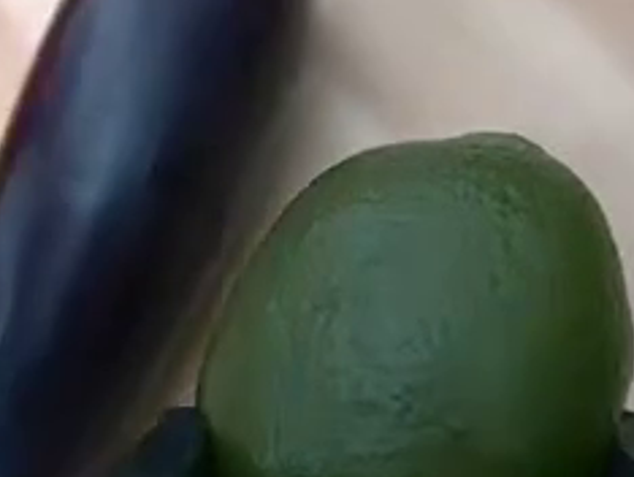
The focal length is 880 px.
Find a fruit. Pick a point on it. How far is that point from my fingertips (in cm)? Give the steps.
Where the fingertips would meet: pixel (397, 446), depth ≈ 11.0 cm
Fruit: pixel (421, 367), depth ≈ 8.8 cm
Forward = object depth − fingertip depth = 8.8 − 11.0 = -2.2 cm
Right of the fingertips ≈ 0.0 cm
Down from the fingertips ≈ -1.2 cm
Distance = √(forward² + right² + down²) = √((-2.2)² + 0.0² + (-1.2)²) = 2.5 cm
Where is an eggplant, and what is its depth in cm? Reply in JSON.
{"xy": [142, 117], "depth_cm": 14.2}
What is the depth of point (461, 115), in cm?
17.1
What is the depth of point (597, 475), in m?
0.094
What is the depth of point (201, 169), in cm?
14.4
